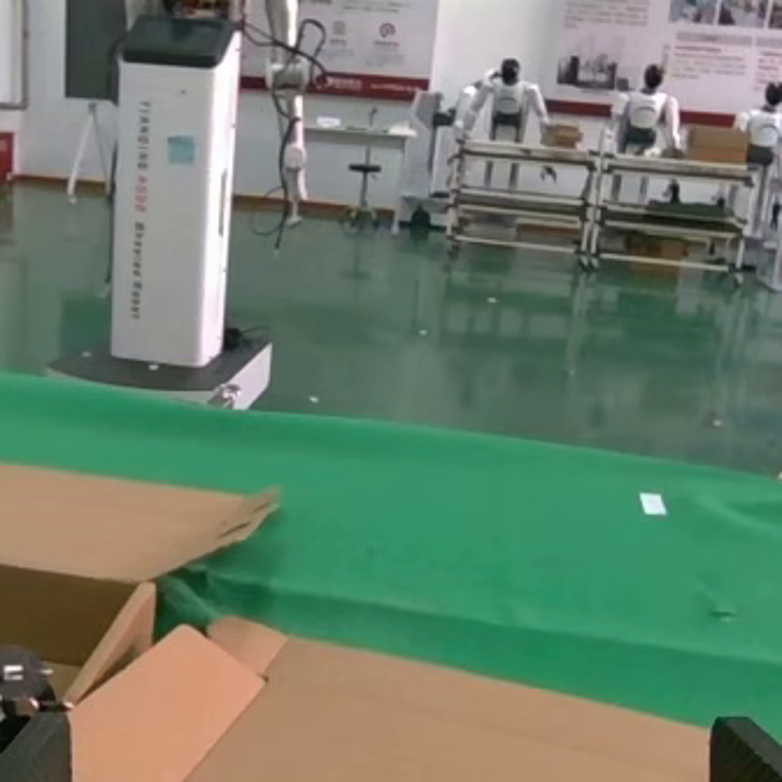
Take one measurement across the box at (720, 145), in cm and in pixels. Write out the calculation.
Physical span ≈ 36.6 cm
Opposite edges: (686, 141), (749, 149)
Span in the image = √((749 − 686)² + (149 − 141)²) = 64 px
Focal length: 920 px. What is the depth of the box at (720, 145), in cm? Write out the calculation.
Distance = focal length × physical span / span in the image = 920 × 36.6 / 64 = 526.1 cm
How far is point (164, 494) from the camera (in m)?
0.658
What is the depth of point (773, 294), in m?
5.402
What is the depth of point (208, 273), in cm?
259.9
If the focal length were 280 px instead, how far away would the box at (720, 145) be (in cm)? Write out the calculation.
Distance = focal length × physical span / span in the image = 280 × 36.6 / 64 = 160.1 cm
